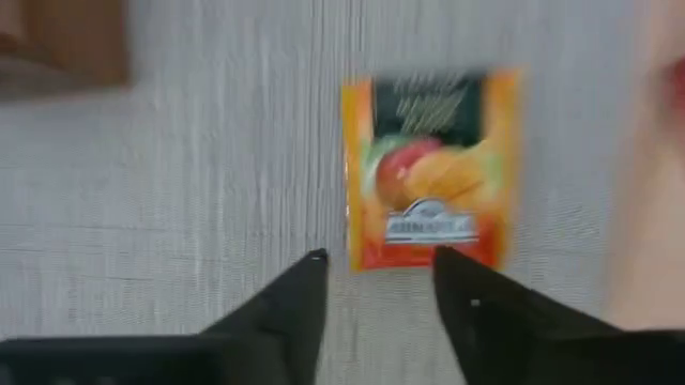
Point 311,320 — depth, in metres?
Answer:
That's 0.080m.
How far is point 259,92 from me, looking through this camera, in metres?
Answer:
Close to 0.143m.
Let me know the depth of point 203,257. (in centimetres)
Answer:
I'd say 15.2cm.
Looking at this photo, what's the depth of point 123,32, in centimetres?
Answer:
14.9cm, roughly.
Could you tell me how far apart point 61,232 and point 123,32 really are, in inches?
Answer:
Close to 3.8in.
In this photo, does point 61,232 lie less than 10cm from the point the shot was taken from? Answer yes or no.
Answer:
No
